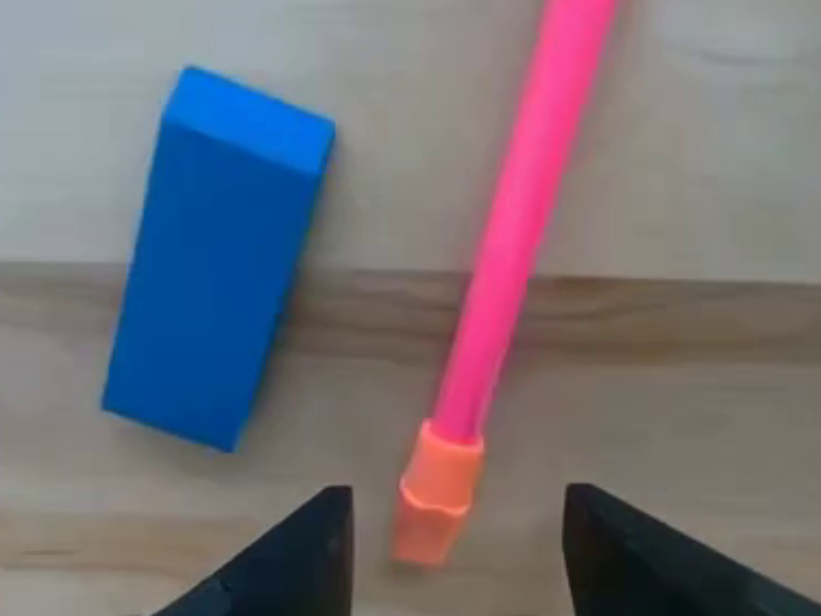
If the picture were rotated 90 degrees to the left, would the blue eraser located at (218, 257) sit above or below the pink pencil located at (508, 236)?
below
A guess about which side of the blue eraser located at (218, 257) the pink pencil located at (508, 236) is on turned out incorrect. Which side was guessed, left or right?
left
